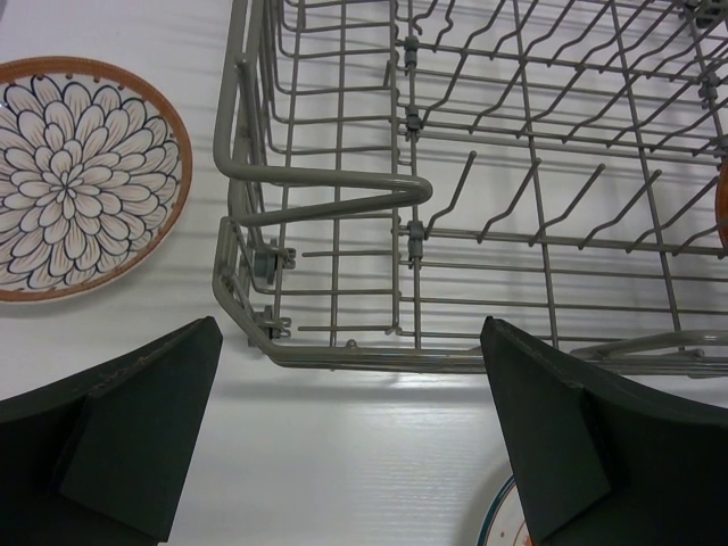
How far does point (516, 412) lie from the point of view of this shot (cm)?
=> 11.5 cm
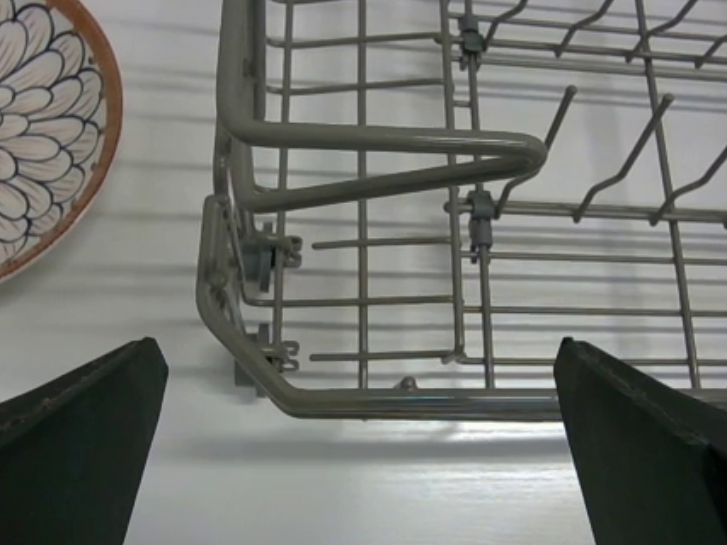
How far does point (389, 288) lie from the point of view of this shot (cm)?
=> 35.2 cm
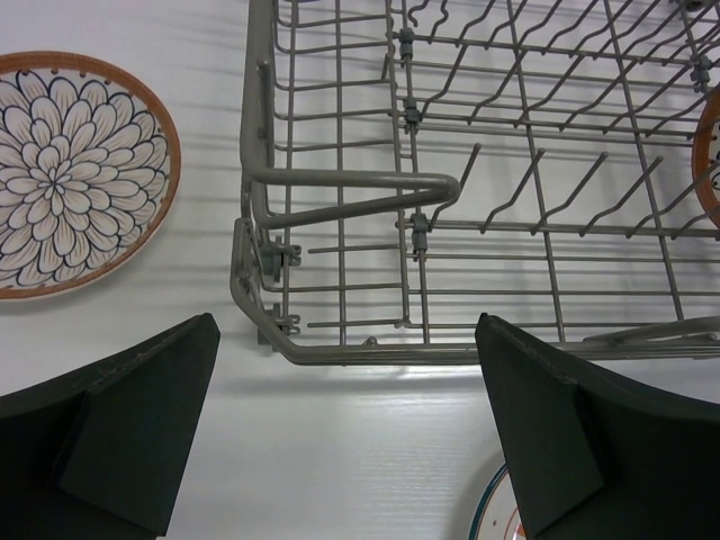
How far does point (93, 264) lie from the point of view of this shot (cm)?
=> 32.6 cm
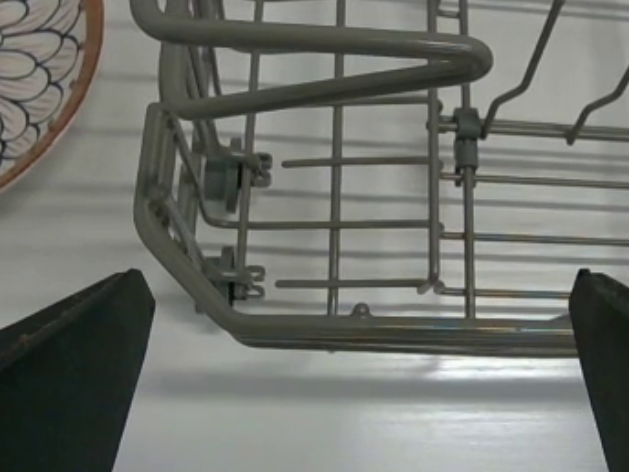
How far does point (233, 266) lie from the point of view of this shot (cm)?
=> 33.7 cm
